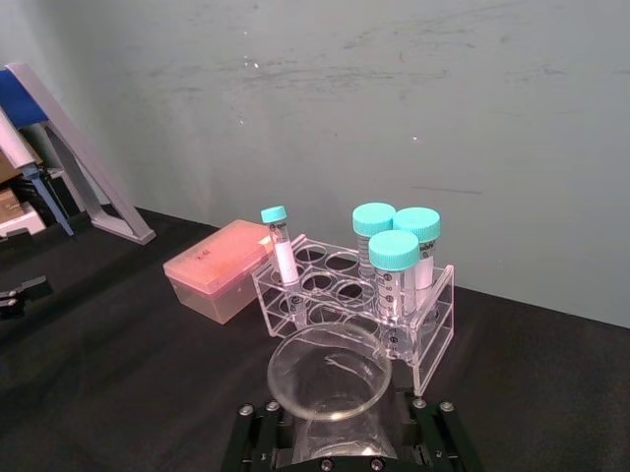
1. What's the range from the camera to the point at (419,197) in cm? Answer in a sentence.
It's about 70.2 cm away.
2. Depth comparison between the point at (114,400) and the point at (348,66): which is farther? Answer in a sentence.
The point at (348,66) is the farther one.
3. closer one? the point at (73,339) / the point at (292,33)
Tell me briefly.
The point at (73,339), I think.
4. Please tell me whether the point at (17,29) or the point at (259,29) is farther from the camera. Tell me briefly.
the point at (17,29)
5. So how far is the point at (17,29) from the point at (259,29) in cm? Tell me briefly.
Close to 107.4 cm.
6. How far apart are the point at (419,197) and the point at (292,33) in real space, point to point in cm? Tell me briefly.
roughly 36.9 cm
